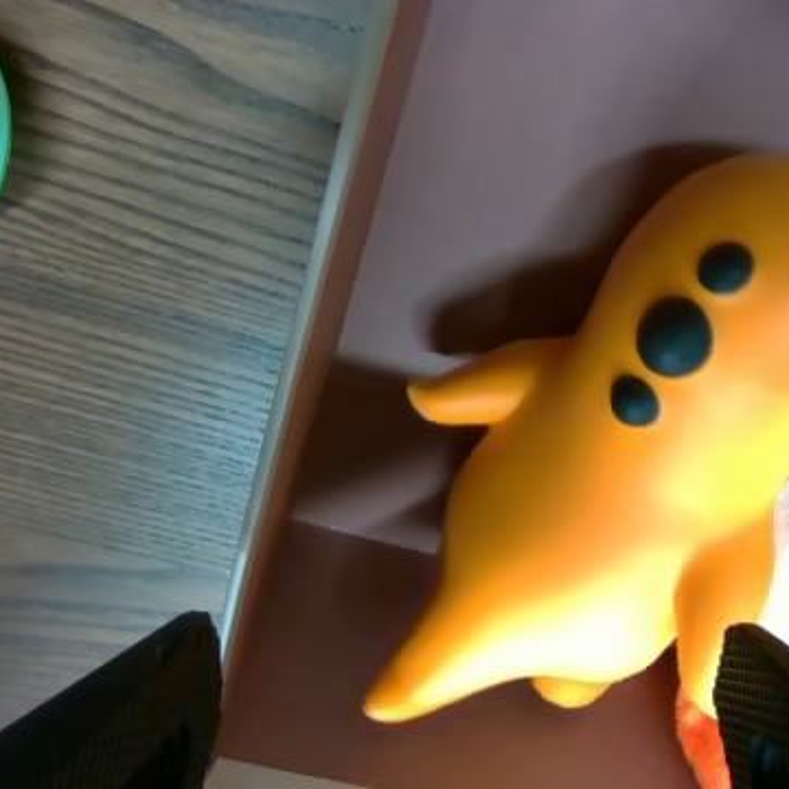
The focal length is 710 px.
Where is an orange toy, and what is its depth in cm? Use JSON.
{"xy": [741, 349], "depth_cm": 12.5}
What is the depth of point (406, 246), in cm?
17.6
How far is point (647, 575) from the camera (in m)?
0.140
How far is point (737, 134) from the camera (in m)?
0.163
